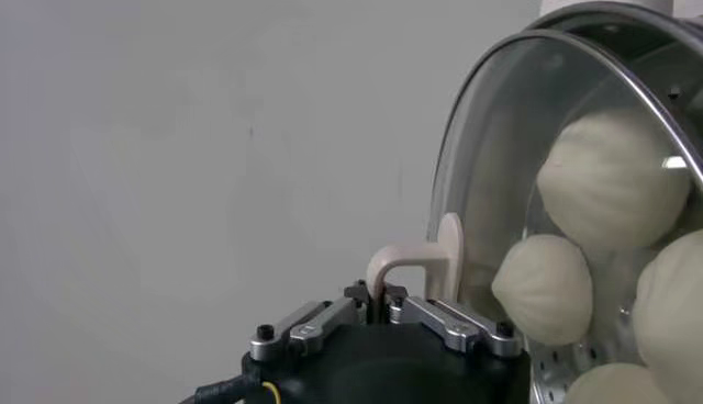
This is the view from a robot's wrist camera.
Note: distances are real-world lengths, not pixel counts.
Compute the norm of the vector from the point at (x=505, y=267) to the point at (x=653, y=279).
131 mm

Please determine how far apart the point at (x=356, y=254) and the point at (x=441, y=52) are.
312 mm

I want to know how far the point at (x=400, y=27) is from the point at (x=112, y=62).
424 mm

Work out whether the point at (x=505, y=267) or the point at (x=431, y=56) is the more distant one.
the point at (x=431, y=56)

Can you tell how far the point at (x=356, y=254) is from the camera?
534 mm

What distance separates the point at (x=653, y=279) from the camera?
132 mm

